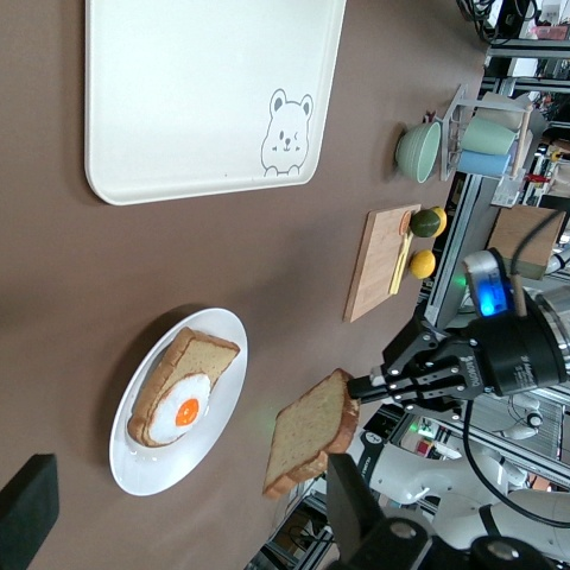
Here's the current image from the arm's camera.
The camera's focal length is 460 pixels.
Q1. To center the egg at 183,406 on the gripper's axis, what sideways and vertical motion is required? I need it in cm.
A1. left: 3.3 cm, down: 9.4 cm

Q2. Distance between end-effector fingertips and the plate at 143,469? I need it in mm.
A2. approx. 373 mm

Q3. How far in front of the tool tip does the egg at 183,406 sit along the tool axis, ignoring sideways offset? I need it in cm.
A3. approx. 33.0 cm

